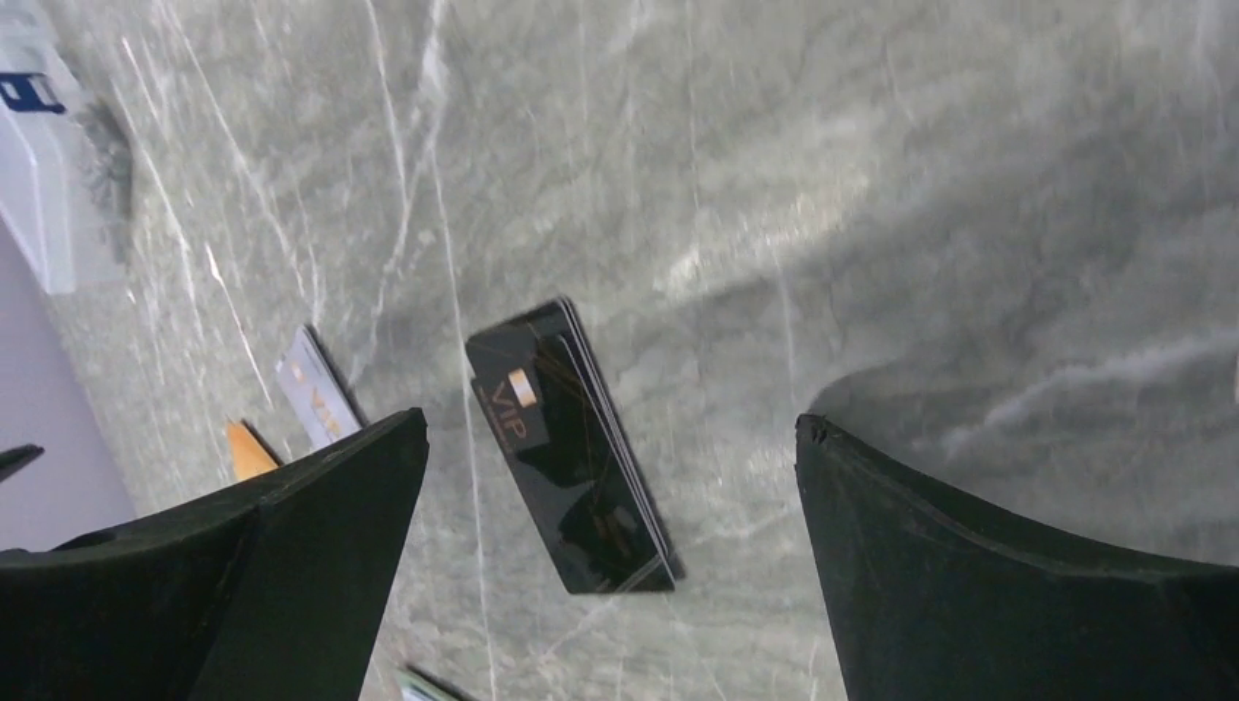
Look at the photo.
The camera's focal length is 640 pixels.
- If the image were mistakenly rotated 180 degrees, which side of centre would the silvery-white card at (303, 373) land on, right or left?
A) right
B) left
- A
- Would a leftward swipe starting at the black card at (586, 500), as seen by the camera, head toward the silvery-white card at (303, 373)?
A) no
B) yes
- B
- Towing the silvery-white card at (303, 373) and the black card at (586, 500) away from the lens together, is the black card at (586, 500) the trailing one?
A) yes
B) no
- A
